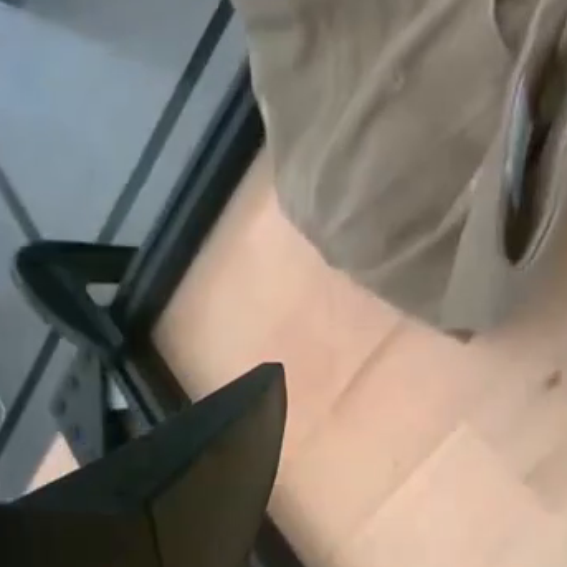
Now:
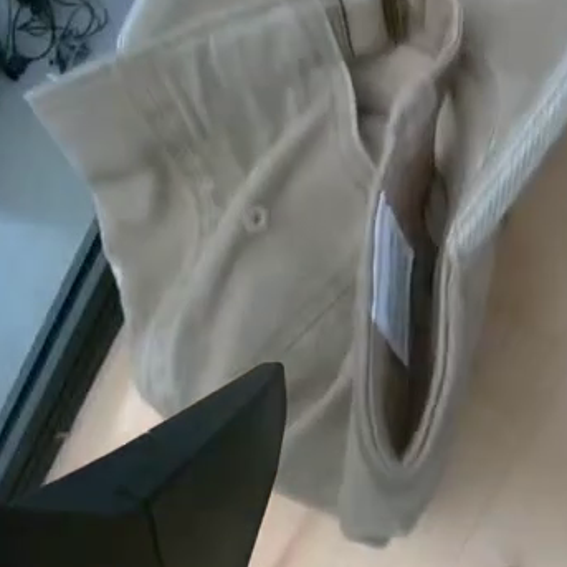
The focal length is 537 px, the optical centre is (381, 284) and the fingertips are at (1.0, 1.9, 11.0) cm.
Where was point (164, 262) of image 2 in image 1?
[304, 105]
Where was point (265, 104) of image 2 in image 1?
out of view
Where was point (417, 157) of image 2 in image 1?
[548, 48]
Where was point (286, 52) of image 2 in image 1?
out of view
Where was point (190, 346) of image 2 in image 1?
[332, 181]
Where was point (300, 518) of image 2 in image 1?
[392, 325]
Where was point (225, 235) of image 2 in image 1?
[369, 91]
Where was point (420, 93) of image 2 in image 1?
out of view
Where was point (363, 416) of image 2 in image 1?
[486, 230]
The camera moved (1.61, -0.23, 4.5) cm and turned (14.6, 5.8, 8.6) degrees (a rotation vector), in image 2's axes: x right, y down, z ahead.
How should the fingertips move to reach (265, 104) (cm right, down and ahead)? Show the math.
Same point in image 1: out of view, so can't triangulate
Depth by eye: about 17.7 cm
Right of the camera = (x - centre x) * depth / focal length = (265 - 381) * 17.7 / 537 = -3.8 cm
Down from the camera = (y - centre y) * depth / focal length = (104 - 284) * 17.7 / 537 = -5.9 cm
From the fingertips = (right, down, depth) - fingertips = (-3.8, -5.9, 17.7) - (1.0, 1.9, 11.0) = (-4.8, -7.8, 6.7) cm
Between the fingers? no
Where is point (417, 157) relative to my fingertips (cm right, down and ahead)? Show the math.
Same point in image 1: (548, 48)
Lens distortion: small
With the camera's turn undone = (548, 48) rotated by (-14.6, -5.8, -8.6) degrees = (456, 185)
Parallax in x = 456 - 417 = 39 px
Pixels from centre = 456 - 381 = 75 px
Depth = (focal length * move right - pixels from centre * move ahead) / parallax = (537 * 1.61 - 75 * 4.5) / 39 = (864.57 - 337.5) / 39 = 527.07 / 39 = 13.5 cm
Right of the camera = (x - centre x) * depth / focal length = (417 - 381) * 13.5 / 537 = 0.9 cm
Down from the camera = (y - centre y) * depth / focal length = (157 - 284) * 13.5 / 537 = -3.2 cm
From the fingertips = (right, down, depth) - fingertips = (0.9, -3.2, 13.5) - (1.0, 1.9, 11.0) = (-0.1, -5.1, 2.5) cm
Between the fingers? no
